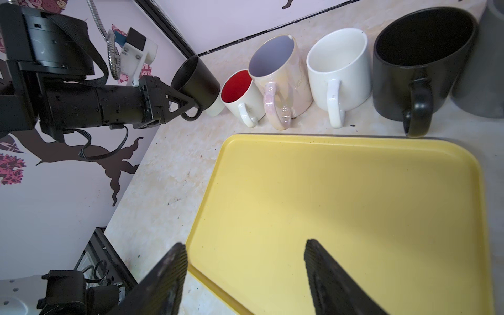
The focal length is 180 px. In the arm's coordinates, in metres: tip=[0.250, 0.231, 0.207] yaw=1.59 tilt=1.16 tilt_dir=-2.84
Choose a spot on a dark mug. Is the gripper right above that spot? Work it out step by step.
Dark mug: pixel (195, 81)
Going straight down, the gripper lands at: (322, 267)
Gap right in the image ≈ -0.133 m
Gap up in the image ≈ 0.285 m
Image right, in the arm's axes = (cos(yaw), sin(yaw)) = (cos(1.59), sin(1.59)) = (-0.019, 1.000)
Image up, in the arm's axes = (-sin(yaw), cos(yaw)) = (-1.000, -0.019)
Move = gap right * image right + gap up * image up = -0.133 * (-0.019, 1.000) + 0.285 * (-1.000, -0.019) = (-0.282, -0.138) m
New position = tip + move = (0.250, 0.231) + (-0.282, -0.138) = (-0.032, 0.093) m
Distance to move = sqrt((-0.282)^2 + (-0.138)^2) = 0.314 m
Lined up (within 0.02 m)? 0.314 >= 0.02, so no
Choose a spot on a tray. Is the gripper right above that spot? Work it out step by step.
Tray: pixel (387, 199)
Going straight down, the gripper lands at: (322, 267)
Gap right in the image ≈ 0.095 m
Gap up in the image ≈ 0.064 m
Image right, in the arm's axes = (cos(yaw), sin(yaw)) = (cos(1.59), sin(1.59)) = (-0.019, 1.000)
Image up, in the arm's axes = (-sin(yaw), cos(yaw)) = (-1.000, -0.019)
Move = gap right * image right + gap up * image up = 0.095 * (-0.019, 1.000) + 0.064 * (-1.000, -0.019) = (-0.066, 0.094) m
New position = tip + move = (0.250, 0.231) + (-0.066, 0.094) = (0.184, 0.325) m
Distance to move = sqrt((-0.066)^2 + 0.094^2) = 0.115 m
Lined up (within 0.02 m)? 0.115 >= 0.02, so no
